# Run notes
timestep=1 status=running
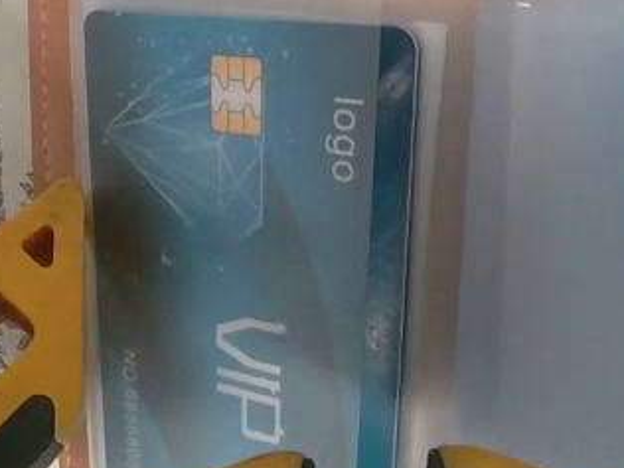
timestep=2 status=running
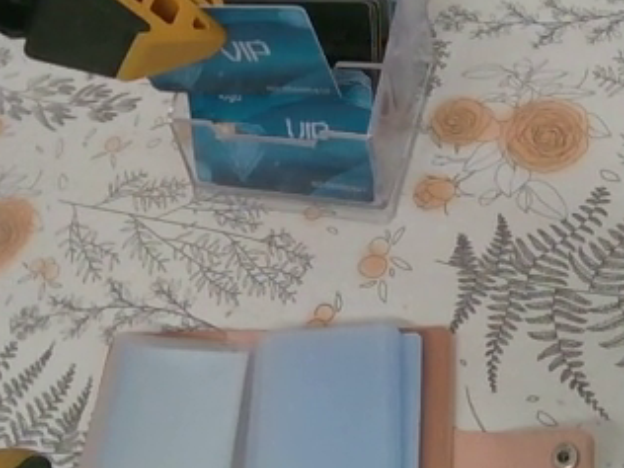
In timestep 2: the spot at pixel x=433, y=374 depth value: 313 mm.
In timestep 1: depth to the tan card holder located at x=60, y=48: 130 mm.
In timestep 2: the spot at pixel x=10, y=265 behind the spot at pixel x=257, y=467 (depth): 106 mm.
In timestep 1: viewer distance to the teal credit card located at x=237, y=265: 117 mm.
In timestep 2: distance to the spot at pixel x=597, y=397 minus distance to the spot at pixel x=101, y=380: -70 mm.
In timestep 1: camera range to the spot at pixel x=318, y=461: 120 mm.
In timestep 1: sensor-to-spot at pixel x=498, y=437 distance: 104 mm.
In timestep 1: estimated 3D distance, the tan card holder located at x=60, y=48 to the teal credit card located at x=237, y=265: 49 mm.
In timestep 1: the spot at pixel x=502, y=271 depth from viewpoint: 97 mm.
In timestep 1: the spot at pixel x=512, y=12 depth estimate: 88 mm.
